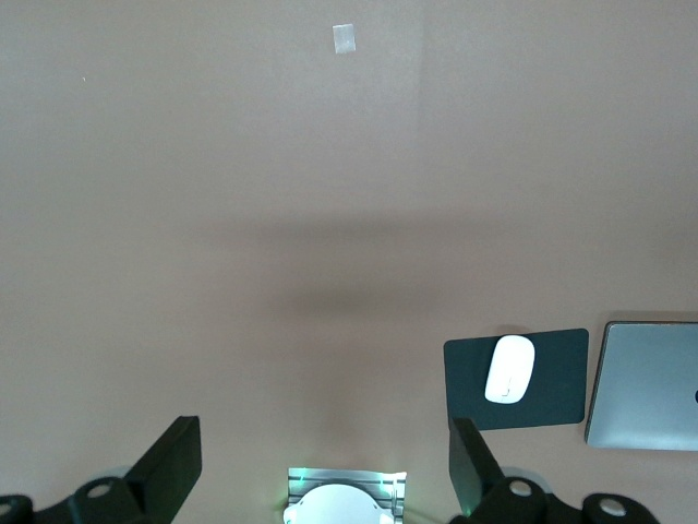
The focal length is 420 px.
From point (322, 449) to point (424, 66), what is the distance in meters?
0.584

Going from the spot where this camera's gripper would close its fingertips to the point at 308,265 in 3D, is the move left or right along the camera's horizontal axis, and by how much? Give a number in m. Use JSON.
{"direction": "left", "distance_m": 0.051}

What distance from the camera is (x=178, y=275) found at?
1.979 feet

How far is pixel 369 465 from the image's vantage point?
0.694m

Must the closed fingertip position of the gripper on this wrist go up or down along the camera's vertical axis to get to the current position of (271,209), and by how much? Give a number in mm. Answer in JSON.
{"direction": "up", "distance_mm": 140}

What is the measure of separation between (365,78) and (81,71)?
35.6 centimetres

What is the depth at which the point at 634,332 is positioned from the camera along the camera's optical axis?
58.5cm

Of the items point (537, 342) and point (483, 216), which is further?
point (537, 342)

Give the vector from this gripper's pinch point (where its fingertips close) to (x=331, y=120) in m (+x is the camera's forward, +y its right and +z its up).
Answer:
(0.363, -0.016, 0.245)

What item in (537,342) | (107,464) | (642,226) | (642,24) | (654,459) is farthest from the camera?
(107,464)

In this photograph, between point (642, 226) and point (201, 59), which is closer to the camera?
point (201, 59)

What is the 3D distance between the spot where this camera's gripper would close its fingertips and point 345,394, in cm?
50.6

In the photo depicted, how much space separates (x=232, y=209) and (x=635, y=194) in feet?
1.719

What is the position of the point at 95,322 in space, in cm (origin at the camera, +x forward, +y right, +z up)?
(63.5, -38.9, -8.4)

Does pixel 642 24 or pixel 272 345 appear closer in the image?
pixel 642 24

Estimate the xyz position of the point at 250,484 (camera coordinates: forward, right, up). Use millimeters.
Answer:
(719, -175, -372)

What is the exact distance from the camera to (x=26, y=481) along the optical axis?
742mm

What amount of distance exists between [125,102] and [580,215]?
0.603 meters

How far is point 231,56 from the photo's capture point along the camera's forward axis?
509 millimetres

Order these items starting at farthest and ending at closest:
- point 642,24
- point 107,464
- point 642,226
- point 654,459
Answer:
point 107,464
point 654,459
point 642,226
point 642,24

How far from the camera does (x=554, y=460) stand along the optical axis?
26.32 inches

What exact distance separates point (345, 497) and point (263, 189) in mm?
500

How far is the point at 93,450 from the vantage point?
71.4 centimetres

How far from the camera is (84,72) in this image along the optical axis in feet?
1.719

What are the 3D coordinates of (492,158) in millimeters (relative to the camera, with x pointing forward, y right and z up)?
(532, 177, 136)

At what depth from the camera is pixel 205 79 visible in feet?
1.704

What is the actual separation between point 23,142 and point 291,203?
36.5cm
